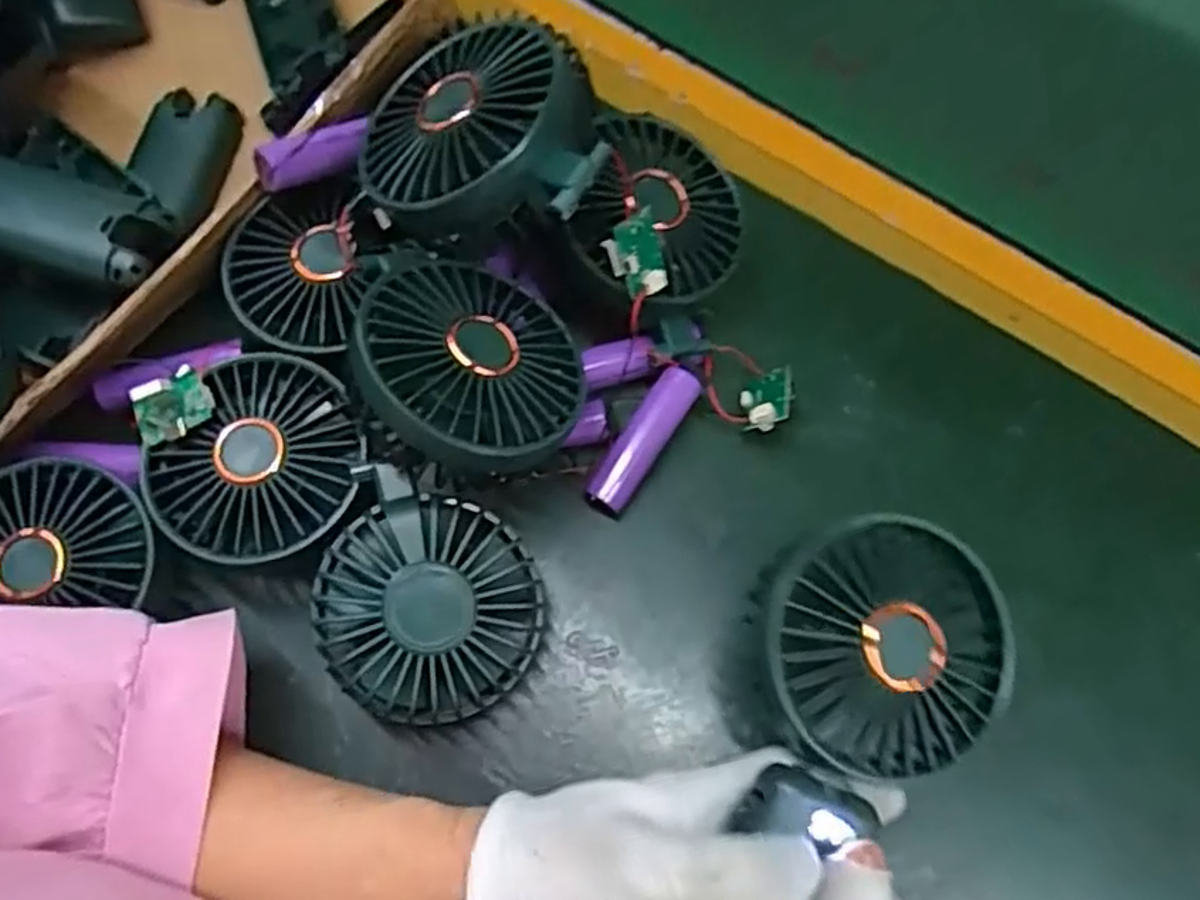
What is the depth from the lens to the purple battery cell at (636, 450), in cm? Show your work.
Edge pixels: (688, 370), (598, 510)
Real size across the view ≈ 7.2 cm
Size in pixels = √((688 - 598)² + (510 - 370)²) = 166 px
Focal length ≈ 850 px
Distance = focal length · real size / size in pixels = 850 · 7.2 / 166 = 36.9 cm
